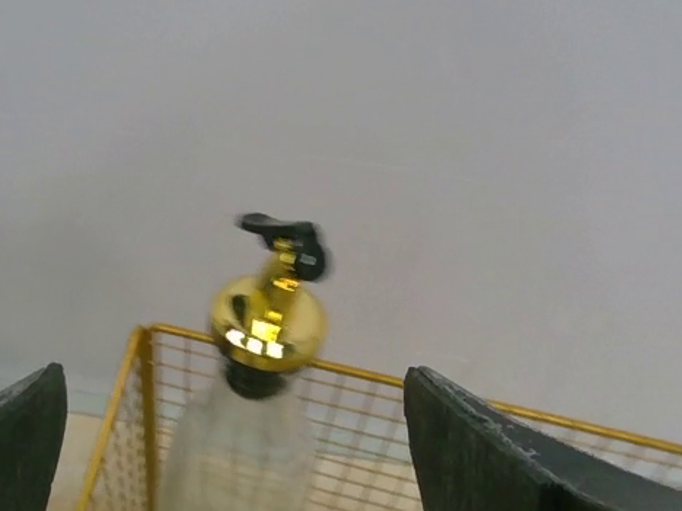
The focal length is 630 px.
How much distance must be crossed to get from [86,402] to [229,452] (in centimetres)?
34.8

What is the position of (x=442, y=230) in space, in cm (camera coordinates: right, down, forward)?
(6.3, -1.5, 42.1)

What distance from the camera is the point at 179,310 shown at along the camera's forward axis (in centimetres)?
46.4

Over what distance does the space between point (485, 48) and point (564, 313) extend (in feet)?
0.657

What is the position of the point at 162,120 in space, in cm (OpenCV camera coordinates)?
(-10.8, -8.2, 37.4)

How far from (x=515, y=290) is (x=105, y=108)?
0.293 m

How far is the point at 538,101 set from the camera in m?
0.369

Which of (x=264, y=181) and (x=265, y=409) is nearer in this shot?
(x=265, y=409)

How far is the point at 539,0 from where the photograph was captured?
0.338 meters

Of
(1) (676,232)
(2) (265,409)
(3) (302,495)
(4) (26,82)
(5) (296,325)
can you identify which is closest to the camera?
(5) (296,325)

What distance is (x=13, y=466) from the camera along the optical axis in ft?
0.344

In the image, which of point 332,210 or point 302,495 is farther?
point 332,210

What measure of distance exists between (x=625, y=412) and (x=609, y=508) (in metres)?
0.492

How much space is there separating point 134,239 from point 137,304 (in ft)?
0.198

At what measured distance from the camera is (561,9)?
0.340 m

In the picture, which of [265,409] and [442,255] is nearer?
[265,409]

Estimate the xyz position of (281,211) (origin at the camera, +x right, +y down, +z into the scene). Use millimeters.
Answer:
(-40, -28, 412)

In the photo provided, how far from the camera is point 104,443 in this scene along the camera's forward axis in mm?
234

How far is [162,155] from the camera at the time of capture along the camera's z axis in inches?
15.28

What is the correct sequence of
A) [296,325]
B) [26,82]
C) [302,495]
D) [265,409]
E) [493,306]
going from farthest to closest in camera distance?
[493,306]
[26,82]
[302,495]
[265,409]
[296,325]

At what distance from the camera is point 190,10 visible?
0.337 m

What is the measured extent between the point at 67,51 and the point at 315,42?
14.1 cm

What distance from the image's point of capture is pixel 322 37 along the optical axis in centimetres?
34.7
